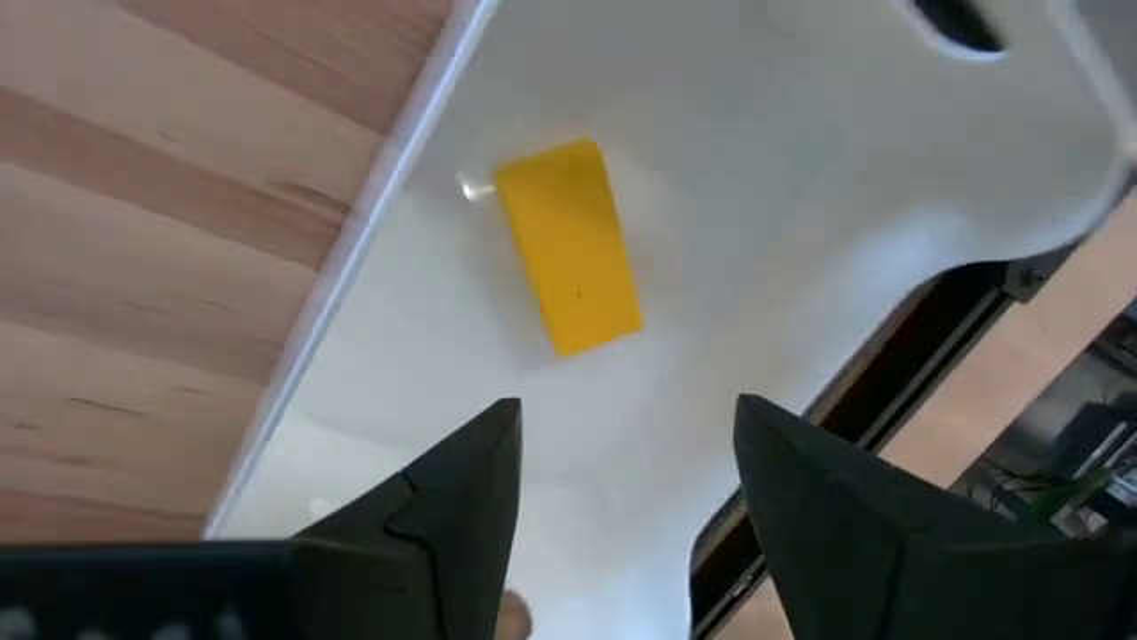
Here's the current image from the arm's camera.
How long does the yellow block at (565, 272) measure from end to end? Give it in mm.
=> 63 millimetres
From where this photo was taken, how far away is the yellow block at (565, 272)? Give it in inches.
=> 6.8 inches
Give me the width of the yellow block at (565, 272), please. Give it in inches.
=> 1.2 inches
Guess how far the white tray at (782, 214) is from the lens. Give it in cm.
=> 20.5 centimetres
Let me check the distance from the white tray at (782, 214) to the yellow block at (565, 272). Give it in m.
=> 0.087 metres
